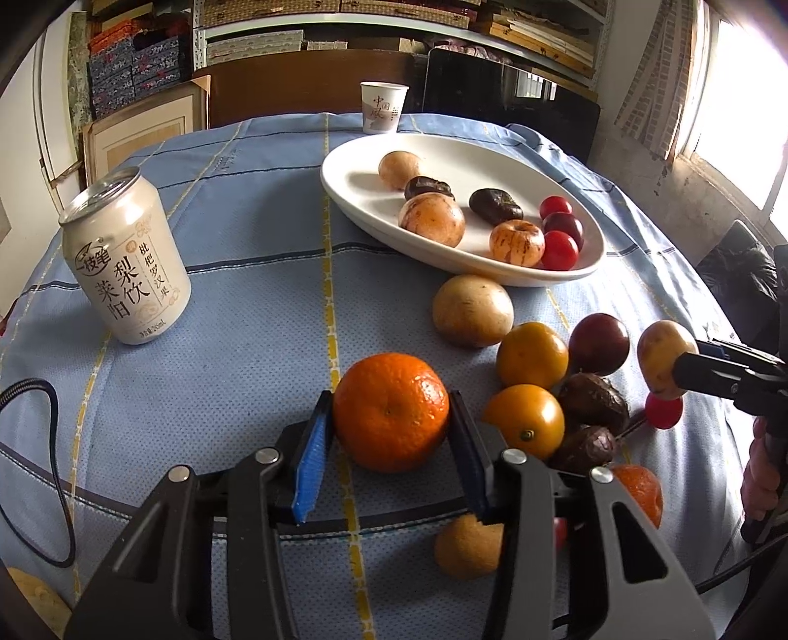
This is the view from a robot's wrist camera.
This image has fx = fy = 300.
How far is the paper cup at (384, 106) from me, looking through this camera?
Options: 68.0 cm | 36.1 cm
36.1 cm

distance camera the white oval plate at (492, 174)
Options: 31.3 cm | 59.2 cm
31.3 cm

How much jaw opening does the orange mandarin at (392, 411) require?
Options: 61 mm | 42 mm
42 mm

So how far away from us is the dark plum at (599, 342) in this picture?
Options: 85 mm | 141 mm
141 mm

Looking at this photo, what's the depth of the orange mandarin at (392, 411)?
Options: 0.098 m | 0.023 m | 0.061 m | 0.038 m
0.098 m

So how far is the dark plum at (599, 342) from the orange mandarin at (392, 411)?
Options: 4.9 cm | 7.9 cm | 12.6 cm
12.6 cm

